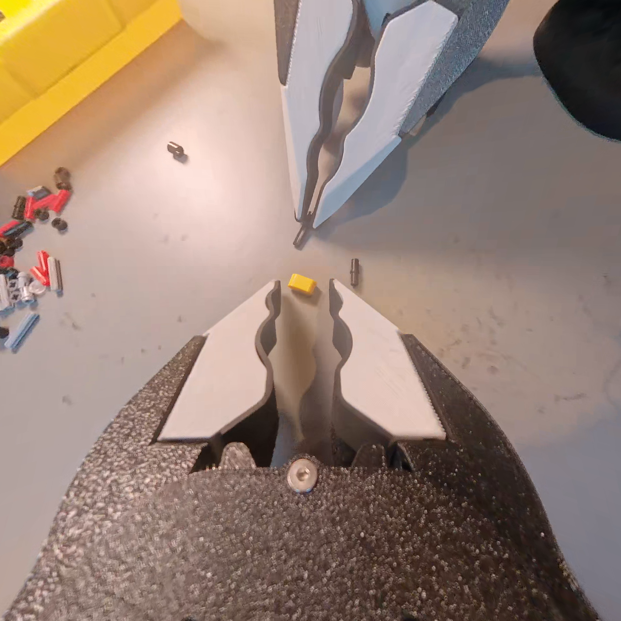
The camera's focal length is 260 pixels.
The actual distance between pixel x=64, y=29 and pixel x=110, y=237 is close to 12cm.
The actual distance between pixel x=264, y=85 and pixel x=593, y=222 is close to 24cm.
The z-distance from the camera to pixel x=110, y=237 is 17cm.
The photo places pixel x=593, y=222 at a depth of 16cm.
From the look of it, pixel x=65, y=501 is 12cm from the camera.
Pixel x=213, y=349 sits 9cm from the camera.
